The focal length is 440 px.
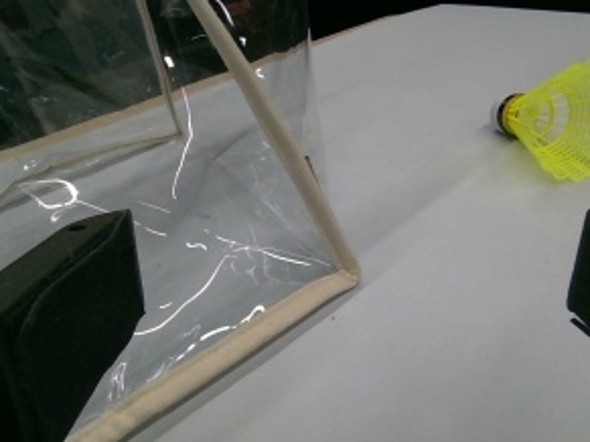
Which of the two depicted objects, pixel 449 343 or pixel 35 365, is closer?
pixel 35 365

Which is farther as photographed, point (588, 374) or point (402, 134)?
point (402, 134)

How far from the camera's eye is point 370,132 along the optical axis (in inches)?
12.92

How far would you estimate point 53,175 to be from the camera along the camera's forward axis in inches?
13.44

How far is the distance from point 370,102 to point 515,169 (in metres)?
0.153

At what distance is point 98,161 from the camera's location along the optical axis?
1.152ft

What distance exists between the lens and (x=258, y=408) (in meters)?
0.160

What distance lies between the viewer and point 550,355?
156 millimetres

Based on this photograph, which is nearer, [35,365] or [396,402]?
[35,365]

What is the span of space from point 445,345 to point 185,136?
27.9cm

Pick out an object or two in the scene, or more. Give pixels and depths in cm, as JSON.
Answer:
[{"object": "shuttlecock", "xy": [572, 118], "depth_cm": 25.1}]

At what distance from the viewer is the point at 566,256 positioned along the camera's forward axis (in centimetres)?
19.5

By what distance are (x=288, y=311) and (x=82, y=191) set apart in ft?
0.668

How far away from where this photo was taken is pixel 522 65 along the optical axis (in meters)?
0.400

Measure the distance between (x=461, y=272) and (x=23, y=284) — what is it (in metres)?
0.176

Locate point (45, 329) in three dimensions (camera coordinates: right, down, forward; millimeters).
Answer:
(-36, 16, 66)

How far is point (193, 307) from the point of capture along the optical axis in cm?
20.6

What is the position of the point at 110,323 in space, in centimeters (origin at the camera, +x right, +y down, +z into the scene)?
(-3.3, 1.9, 8.2)
